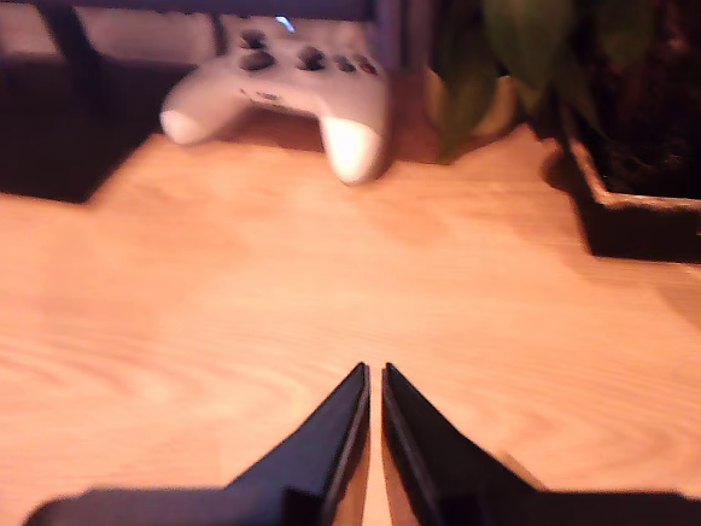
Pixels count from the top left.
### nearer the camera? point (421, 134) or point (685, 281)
point (685, 281)

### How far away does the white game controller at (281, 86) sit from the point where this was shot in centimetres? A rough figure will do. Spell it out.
thirty-seven centimetres

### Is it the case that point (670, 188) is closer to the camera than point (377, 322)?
no

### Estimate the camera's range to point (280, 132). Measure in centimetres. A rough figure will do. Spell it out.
forty-one centimetres

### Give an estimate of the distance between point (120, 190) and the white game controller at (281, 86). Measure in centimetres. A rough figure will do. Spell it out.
thirteen centimetres

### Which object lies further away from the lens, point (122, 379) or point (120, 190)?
point (120, 190)

